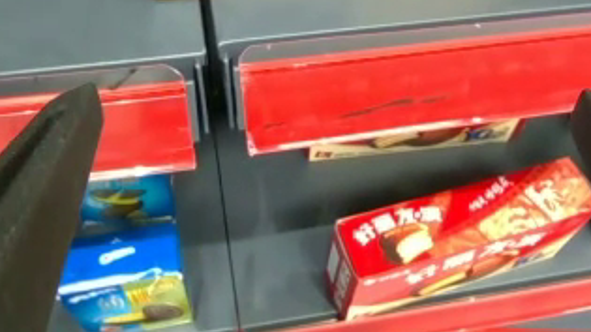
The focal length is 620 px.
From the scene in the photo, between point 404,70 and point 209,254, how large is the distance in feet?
1.327

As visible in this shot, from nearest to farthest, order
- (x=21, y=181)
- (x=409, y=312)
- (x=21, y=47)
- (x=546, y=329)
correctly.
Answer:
(x=21, y=181)
(x=21, y=47)
(x=409, y=312)
(x=546, y=329)

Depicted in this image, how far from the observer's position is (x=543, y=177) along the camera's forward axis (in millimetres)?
527

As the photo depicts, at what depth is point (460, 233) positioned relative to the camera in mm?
508

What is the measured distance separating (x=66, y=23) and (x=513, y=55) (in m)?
0.175

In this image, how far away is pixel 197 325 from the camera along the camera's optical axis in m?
0.564

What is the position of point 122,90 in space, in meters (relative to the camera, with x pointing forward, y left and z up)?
(0.222, 0.063, 0.027)

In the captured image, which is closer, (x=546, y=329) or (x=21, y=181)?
(x=21, y=181)

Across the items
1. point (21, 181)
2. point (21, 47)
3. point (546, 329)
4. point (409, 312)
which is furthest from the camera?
point (546, 329)

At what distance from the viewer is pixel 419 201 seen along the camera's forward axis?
20.43 inches

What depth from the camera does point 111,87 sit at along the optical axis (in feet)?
0.735

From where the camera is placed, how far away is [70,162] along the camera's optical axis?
0.103 m

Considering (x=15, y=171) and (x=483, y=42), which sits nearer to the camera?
(x=15, y=171)

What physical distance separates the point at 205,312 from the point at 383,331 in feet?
0.552

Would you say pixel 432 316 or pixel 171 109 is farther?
pixel 432 316

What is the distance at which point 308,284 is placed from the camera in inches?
23.17

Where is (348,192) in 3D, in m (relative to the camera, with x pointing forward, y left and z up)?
(0.633, -0.054, -0.027)

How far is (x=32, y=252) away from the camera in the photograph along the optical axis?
0.089 meters

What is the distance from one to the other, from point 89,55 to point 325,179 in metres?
0.435

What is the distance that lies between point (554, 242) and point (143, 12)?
1.508 ft

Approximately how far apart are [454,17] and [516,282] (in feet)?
1.397

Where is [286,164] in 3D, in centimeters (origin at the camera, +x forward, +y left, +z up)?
(64.8, 1.0, 0.2)

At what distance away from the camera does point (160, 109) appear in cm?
22.8
